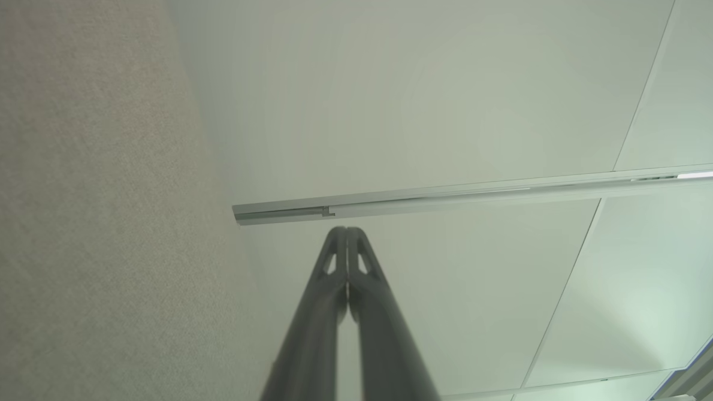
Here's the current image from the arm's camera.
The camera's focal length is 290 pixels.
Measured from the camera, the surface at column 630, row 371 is 113.0 cm away.
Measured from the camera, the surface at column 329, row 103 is 58.8 cm away.
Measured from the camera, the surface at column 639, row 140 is 64.2 cm away.
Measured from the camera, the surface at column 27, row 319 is 13.7 cm away.
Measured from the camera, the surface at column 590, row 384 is 116.7 cm away.
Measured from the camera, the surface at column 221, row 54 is 53.2 cm away.
